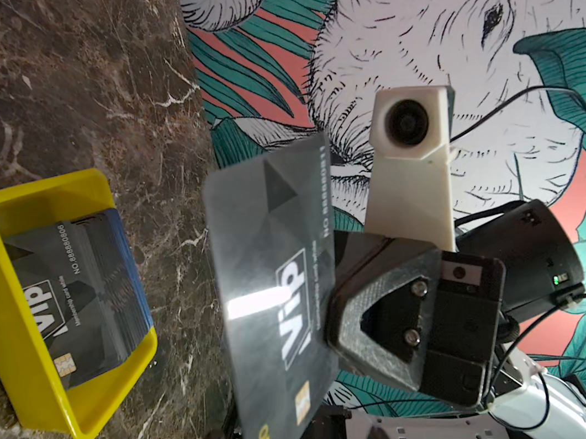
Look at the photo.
**Question:** Distance from point x=177, y=140 to point x=252, y=119?
(A) 106 mm (B) 230 mm
**Answer:** (B)

**Question:** Depth of point x=177, y=140 from the viewer?
(A) 476 mm (B) 846 mm
**Answer:** (A)

**Question:** From point x=100, y=226, how far is point x=397, y=105?
(A) 92 mm (B) 189 mm (C) 131 mm
**Answer:** (B)

**Question:** From where the camera stands, is point x=100, y=226 or point x=484, y=184 closer?
(A) point x=100, y=226 (B) point x=484, y=184
**Answer:** (A)

**Question:** So how far away from us is point x=252, y=119 in this picture?
(A) 681 mm (B) 1298 mm
**Answer:** (A)

